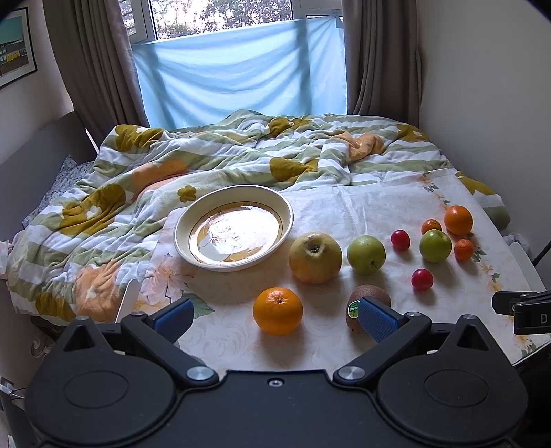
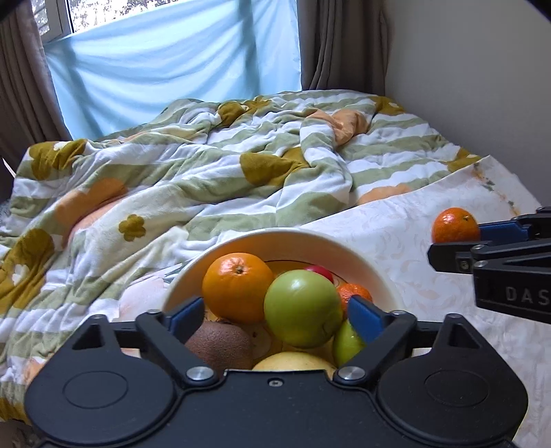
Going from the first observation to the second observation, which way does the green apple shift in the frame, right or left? left
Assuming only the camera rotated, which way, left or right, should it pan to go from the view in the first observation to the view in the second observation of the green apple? right
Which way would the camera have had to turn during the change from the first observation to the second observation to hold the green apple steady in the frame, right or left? left
